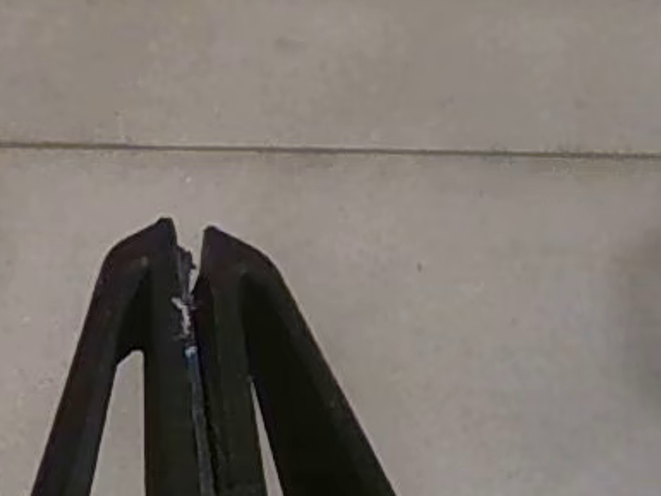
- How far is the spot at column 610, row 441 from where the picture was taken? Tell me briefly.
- Roughly 73.7 cm from the viewpoint.
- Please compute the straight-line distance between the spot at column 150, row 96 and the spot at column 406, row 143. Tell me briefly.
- Close to 17.5 cm.
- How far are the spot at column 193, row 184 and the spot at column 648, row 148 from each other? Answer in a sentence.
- I'd say 30.3 cm.
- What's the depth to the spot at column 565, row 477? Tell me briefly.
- Depth: 72.4 cm.
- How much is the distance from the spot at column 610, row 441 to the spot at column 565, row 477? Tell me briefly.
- Around 3.7 cm, point to point.
